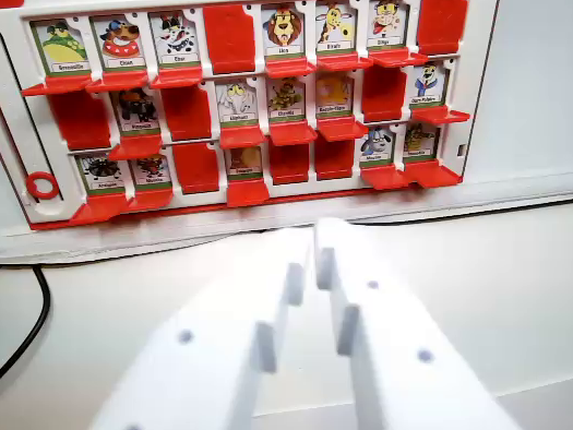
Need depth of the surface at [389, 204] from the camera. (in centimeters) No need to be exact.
The depth is 29cm.

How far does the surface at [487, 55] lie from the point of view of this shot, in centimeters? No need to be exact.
Roughly 24cm.

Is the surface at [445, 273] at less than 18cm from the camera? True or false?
false

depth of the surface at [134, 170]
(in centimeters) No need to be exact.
It's 25cm away.

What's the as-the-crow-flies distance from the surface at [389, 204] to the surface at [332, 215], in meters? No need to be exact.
Roughly 0.04m.

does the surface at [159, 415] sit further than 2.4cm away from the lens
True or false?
true

